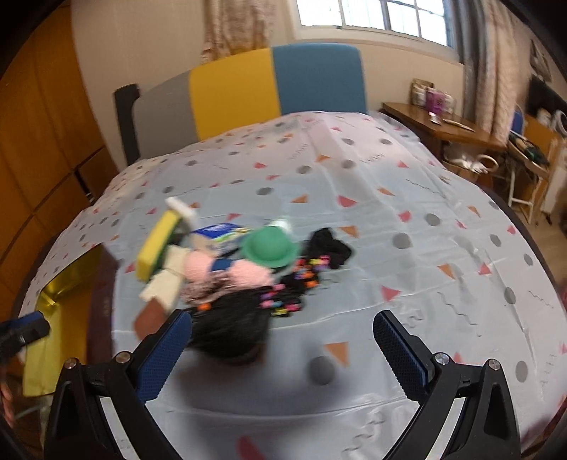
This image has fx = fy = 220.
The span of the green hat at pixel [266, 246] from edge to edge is 6.6 centimetres.
